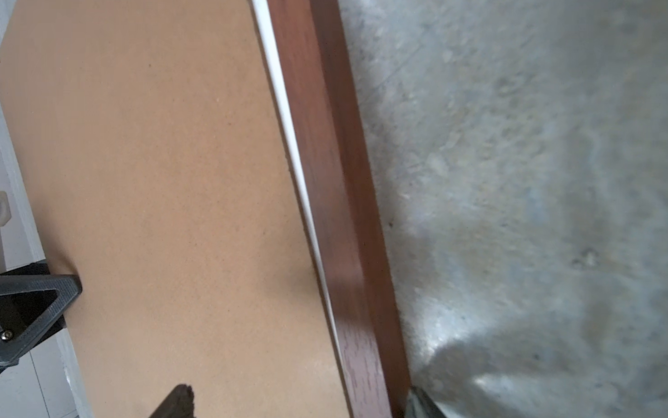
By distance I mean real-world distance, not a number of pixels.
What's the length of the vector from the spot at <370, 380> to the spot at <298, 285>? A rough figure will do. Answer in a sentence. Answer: The vector from the spot at <370, 380> to the spot at <298, 285> has a length of 40 mm.
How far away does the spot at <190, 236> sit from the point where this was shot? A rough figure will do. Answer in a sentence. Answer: From the lens, the spot at <190, 236> is about 148 mm away.
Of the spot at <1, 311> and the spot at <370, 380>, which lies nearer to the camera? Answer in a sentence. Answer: Looking at the spot at <1, 311> and the spot at <370, 380>, what sits nearer the lens is the spot at <370, 380>.
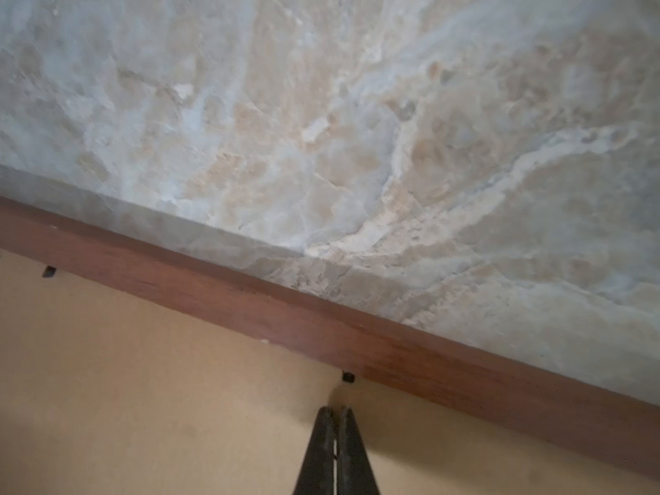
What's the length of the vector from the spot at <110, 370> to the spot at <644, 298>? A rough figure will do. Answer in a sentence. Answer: The vector from the spot at <110, 370> to the spot at <644, 298> has a length of 191 mm.
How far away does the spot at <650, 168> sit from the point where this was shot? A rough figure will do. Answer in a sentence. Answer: From the lens, the spot at <650, 168> is about 77 mm away.
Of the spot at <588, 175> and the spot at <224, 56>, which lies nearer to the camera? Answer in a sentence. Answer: Looking at the spot at <588, 175> and the spot at <224, 56>, what sits nearer the lens is the spot at <588, 175>.
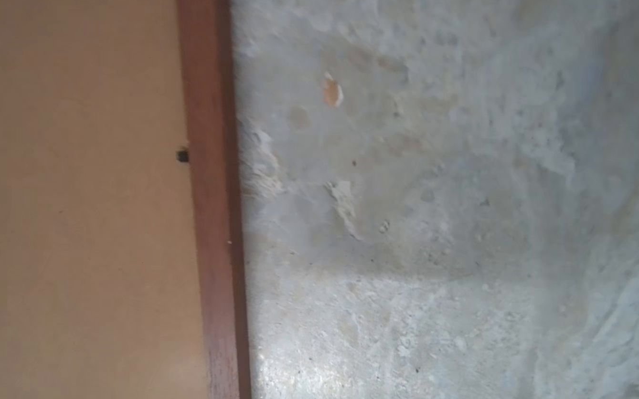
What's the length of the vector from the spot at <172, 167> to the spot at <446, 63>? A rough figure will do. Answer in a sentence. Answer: The vector from the spot at <172, 167> to the spot at <446, 63> has a length of 117 mm.
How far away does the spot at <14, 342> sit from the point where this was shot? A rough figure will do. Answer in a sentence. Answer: From the lens, the spot at <14, 342> is about 156 mm away.
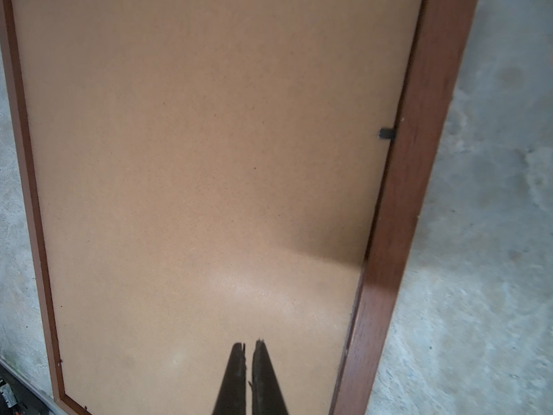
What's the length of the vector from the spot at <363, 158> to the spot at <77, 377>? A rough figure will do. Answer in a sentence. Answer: The vector from the spot at <363, 158> to the spot at <77, 377> has a length of 395 mm.
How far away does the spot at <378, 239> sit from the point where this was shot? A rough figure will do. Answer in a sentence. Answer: From the lens, the spot at <378, 239> is about 123 mm away.
